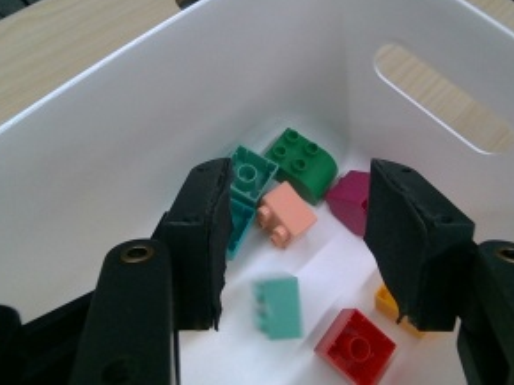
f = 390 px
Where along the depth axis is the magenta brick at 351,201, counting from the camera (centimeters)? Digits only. 24.6
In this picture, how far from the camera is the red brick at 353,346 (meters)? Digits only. 0.221
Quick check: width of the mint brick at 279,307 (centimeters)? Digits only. 2.9
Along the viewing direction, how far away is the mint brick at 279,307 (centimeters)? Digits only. 23.0
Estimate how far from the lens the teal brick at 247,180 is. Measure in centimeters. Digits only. 26.0
